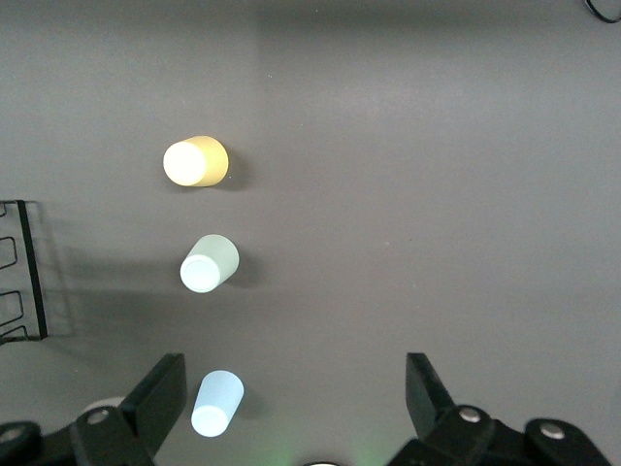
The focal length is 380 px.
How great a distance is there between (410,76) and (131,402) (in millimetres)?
545

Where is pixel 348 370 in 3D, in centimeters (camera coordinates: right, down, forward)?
(6.2, 23.7, 65.4)

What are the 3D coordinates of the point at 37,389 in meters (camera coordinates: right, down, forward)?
(-0.494, 0.278, 0.667)

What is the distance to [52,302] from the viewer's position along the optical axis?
2.057 ft

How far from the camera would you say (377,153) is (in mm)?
566

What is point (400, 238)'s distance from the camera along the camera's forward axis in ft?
1.959

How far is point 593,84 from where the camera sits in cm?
54.1

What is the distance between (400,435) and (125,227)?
60.3 centimetres

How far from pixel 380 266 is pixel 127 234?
1.346 feet

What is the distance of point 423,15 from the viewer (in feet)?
1.707

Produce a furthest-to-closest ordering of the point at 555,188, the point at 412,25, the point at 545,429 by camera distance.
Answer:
the point at 555,188, the point at 412,25, the point at 545,429

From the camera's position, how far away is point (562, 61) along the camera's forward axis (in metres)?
0.534

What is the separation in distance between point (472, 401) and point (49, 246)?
0.768m

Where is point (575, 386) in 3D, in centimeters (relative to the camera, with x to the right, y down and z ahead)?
(46.6, 27.0, 65.9)

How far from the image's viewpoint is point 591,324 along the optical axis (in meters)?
0.630

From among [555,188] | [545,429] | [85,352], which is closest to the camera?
[545,429]

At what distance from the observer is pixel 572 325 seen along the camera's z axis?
0.631 meters

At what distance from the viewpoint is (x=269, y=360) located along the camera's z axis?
2.135 ft

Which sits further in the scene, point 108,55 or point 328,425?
point 328,425

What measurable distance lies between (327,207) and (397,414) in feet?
1.310

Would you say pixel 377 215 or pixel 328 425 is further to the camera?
pixel 328 425

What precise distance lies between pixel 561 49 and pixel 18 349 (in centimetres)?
99.0

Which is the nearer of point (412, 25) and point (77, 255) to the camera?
point (412, 25)
